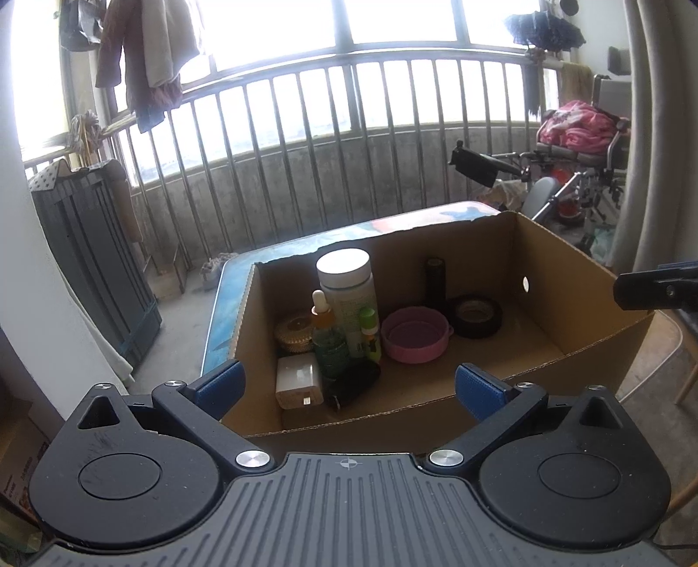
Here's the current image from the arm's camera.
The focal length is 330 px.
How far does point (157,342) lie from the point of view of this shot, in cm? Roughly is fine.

124 cm

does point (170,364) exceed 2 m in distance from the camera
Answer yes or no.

no

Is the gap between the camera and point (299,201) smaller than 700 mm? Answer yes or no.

no

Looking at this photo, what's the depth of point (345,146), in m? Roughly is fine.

1.63 m

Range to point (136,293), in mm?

1113 mm

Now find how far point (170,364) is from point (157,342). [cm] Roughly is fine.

20 cm

